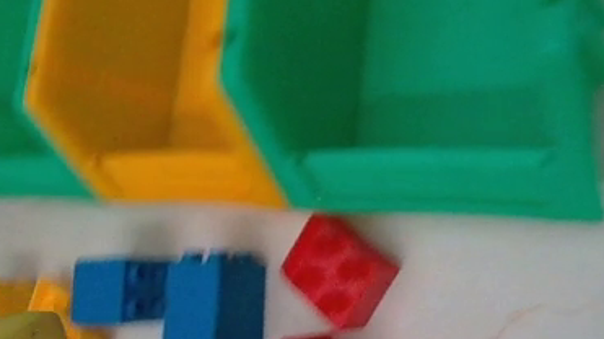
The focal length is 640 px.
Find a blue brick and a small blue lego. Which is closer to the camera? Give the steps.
Blue brick: at (214, 295), depth: about 26.9 cm
Small blue lego: at (113, 289), depth: about 30.3 cm
Compare the depths: 26.9 < 30.3
Closer: blue brick
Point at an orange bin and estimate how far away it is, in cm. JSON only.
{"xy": [124, 92], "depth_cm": 32.0}
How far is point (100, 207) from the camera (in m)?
0.369
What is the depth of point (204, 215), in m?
0.325
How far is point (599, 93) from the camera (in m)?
0.232
